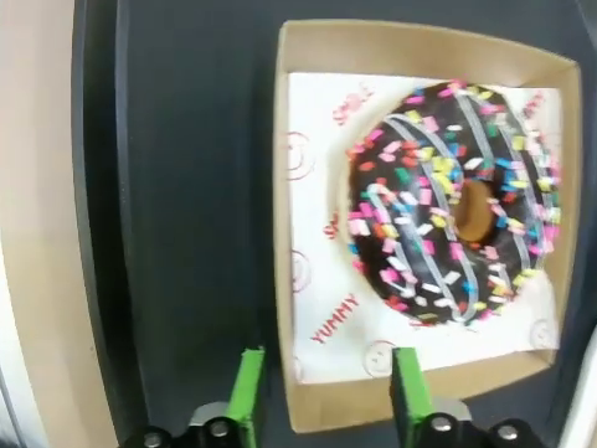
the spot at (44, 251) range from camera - 0.158m
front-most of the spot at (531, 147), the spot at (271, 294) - The spot at (531, 147)
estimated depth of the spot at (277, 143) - 0.158m
